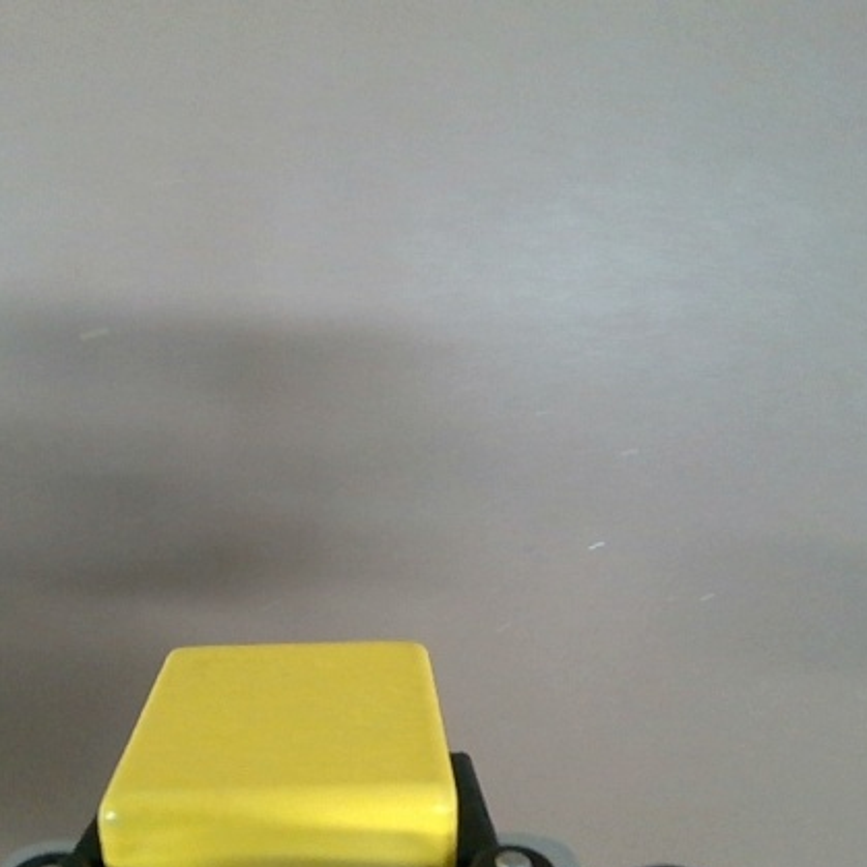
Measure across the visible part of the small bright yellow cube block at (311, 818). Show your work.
Physical size: about 5.3 cm
Edges: (100, 818), (456, 818)
Size in pixels = 456 - 100 = 356 px
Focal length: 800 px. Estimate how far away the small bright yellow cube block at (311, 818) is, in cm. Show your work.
Depth = focal length * physical size / size in pixels = 800 * 5.3 / 356 = 11.9 cm
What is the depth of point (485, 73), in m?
0.333
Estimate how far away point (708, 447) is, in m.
0.360
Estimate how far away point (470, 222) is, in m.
0.347
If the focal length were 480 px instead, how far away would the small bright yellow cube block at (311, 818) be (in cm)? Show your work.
Depth = focal length * physical size / size in pixels = 480 * 5.3 / 356 = 7.1 cm
